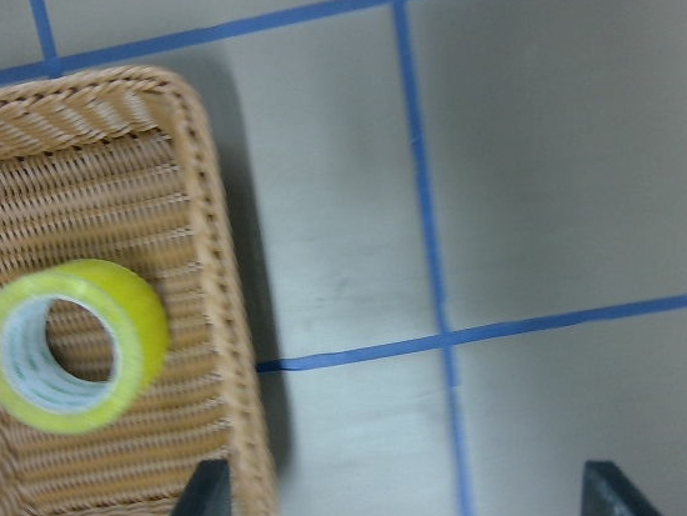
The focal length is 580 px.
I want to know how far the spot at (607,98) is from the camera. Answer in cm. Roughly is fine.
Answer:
37
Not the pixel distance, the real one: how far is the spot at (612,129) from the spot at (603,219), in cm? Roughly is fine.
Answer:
6
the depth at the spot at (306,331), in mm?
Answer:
427
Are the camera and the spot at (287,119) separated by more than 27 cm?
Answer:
Yes.
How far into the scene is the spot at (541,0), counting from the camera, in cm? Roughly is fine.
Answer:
36
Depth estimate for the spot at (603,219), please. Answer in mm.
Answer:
394
